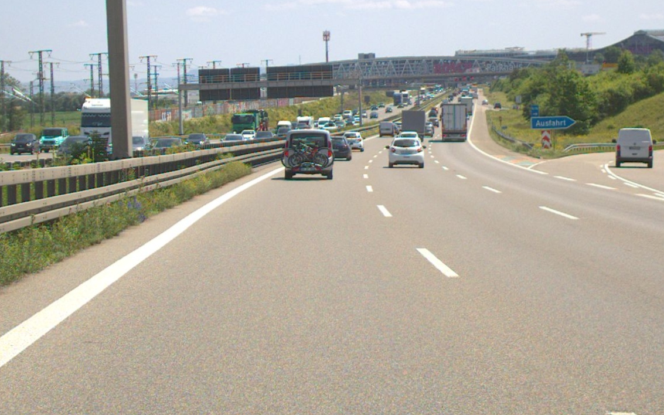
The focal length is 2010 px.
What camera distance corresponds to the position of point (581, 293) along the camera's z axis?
68.8ft

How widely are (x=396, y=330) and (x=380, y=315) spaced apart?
1.42 m

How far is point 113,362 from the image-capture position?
1400cm

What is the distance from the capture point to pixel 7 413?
37.1 feet

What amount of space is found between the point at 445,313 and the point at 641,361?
13.7ft

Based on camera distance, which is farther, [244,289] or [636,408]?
[244,289]

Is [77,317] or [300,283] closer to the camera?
[77,317]

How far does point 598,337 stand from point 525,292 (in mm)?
4802

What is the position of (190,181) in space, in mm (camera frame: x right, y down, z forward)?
(-3452, -626, 48885)

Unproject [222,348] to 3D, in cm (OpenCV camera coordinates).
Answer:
(-81, 105, 1504)

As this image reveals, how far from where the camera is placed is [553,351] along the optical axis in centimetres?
1499

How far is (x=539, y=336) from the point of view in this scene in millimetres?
16202

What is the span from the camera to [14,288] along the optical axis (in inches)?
794

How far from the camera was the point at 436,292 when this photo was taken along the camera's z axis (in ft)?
69.3

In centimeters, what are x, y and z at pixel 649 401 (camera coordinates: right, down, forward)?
(191, 116, 1216)

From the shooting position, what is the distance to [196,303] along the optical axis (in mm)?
19281

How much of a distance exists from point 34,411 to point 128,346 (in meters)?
3.62

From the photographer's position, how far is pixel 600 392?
41.2ft

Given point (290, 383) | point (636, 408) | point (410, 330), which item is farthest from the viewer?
point (410, 330)

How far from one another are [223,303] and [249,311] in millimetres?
887

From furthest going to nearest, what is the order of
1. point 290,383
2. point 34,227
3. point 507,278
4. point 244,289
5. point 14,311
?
point 34,227 > point 507,278 > point 244,289 > point 14,311 > point 290,383

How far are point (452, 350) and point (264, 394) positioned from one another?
10.0 ft

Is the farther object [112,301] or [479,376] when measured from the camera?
[112,301]
